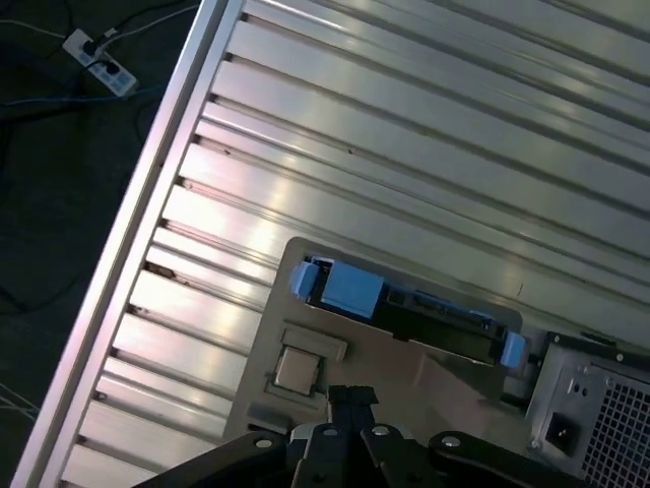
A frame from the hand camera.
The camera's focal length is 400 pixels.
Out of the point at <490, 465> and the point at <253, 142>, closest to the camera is the point at <490, 465>.
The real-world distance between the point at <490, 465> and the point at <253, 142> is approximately 31.6 cm.
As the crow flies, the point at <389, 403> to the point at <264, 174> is 22.6 cm.
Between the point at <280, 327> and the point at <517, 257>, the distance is 21.9 cm.
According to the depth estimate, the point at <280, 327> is 33.3 cm from the camera.
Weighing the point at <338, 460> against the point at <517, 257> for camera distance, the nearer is the point at <338, 460>.
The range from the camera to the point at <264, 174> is 35.7 cm.
